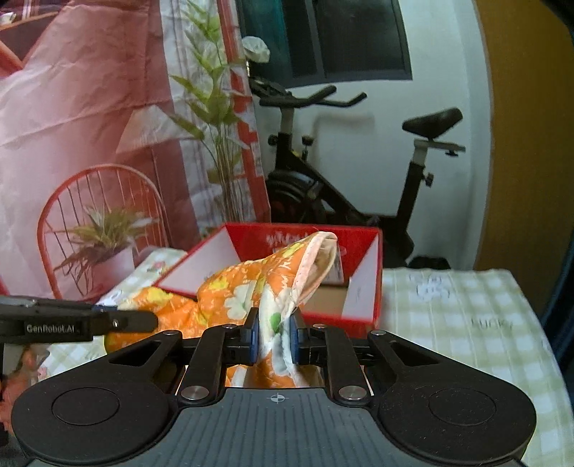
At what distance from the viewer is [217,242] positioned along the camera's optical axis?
51.0 centimetres

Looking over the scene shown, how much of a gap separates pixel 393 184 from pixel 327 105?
0.502 meters

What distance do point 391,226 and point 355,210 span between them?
0.674ft

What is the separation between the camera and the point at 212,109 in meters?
0.841

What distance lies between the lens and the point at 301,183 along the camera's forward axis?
3.789 feet

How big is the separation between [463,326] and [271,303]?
1.311 feet

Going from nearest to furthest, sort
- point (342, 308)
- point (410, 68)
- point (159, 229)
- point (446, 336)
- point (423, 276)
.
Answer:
point (446, 336)
point (342, 308)
point (423, 276)
point (159, 229)
point (410, 68)

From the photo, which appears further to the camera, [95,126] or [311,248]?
[95,126]

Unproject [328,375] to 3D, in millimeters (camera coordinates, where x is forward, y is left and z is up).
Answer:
(61, -14, -31)

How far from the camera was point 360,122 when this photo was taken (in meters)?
1.154

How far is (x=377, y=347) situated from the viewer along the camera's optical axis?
75 millimetres

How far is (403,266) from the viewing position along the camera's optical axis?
1084 mm

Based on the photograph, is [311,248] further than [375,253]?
No

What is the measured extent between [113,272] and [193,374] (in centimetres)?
74.0

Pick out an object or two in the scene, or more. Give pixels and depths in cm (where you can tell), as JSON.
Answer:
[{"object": "red printed backdrop", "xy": [90, 126], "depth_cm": 51.6}, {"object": "green checked cloth", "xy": [466, 323], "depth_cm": 35.5}, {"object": "box", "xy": [362, 287]}, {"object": "exercise bike", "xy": [327, 190], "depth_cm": 113.1}]

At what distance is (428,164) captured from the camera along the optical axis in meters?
1.058

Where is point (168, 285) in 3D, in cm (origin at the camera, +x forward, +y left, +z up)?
(38.2, 16.0, -5.1)

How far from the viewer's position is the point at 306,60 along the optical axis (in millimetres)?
1257
